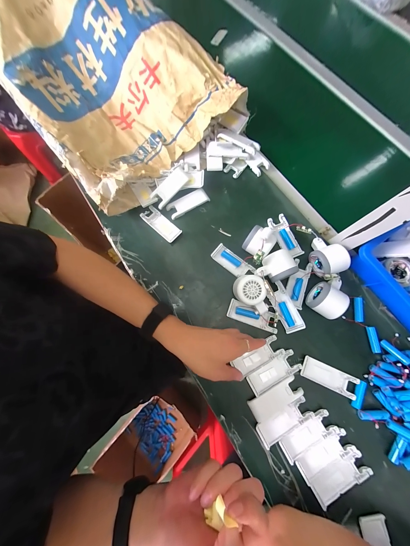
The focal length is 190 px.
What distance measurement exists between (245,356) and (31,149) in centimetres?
150.9

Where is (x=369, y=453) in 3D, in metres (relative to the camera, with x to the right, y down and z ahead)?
(0.296, 0.326, 0.347)

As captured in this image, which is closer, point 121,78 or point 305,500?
point 305,500

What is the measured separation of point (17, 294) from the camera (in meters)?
0.233

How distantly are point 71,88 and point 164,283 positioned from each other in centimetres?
54.0

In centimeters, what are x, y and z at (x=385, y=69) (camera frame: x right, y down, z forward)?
(60.7, -68.7, 64.9)

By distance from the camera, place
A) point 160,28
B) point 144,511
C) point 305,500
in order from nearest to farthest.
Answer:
point 144,511
point 305,500
point 160,28

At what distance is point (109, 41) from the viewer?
0.449m

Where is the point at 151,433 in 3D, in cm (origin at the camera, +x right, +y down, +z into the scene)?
(-28.6, 86.0, 103.2)

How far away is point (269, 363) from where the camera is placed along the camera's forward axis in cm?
38.1

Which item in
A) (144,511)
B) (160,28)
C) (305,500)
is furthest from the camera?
(160,28)

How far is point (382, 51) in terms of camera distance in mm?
668

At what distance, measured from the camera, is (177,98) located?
440mm

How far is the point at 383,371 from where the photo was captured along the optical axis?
1.193 ft

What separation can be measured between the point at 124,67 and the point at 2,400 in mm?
654

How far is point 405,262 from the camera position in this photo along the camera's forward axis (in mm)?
371

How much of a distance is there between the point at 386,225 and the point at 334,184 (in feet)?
1.774

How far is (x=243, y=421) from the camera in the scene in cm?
36.4

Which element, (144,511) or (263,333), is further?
(263,333)

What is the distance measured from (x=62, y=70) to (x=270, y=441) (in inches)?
36.96

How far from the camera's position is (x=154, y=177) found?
478mm

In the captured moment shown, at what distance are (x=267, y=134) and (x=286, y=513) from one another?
3.008 ft

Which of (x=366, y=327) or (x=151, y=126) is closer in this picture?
(x=366, y=327)
